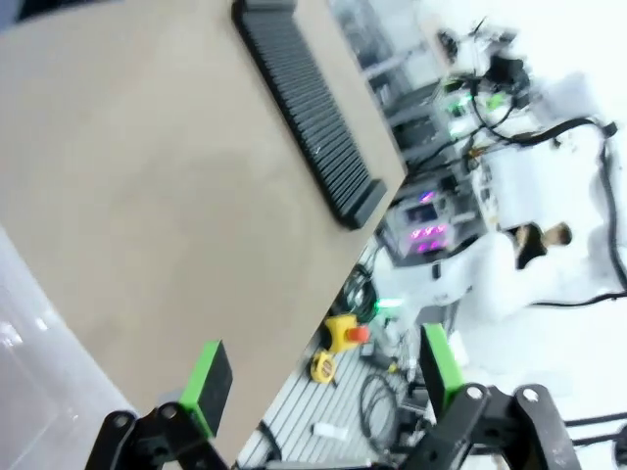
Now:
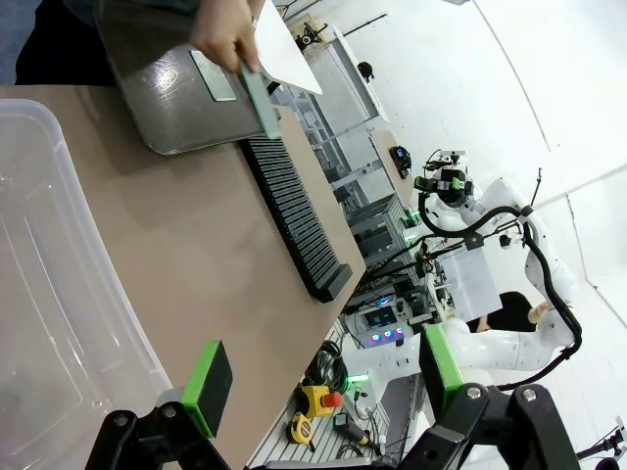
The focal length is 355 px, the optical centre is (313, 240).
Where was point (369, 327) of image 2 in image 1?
[409, 223]
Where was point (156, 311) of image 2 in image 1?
[128, 288]
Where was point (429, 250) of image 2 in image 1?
[476, 144]
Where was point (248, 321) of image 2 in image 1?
[251, 272]
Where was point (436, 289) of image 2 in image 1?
[481, 189]
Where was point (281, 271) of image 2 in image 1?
[297, 199]
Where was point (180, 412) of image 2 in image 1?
on the gripper
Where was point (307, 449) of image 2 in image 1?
[328, 386]
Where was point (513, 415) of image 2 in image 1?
on the gripper
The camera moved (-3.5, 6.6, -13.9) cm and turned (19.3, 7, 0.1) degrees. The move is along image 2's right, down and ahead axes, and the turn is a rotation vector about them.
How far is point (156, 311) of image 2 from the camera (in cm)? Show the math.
Match in image 1: (128, 288)
Lens distortion: too large to triangulate
Depth ≈ 42.0 cm
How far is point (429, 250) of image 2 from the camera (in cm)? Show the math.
Match in image 1: (476, 144)
Lens distortion: too large to triangulate
Depth ≈ 274.2 cm
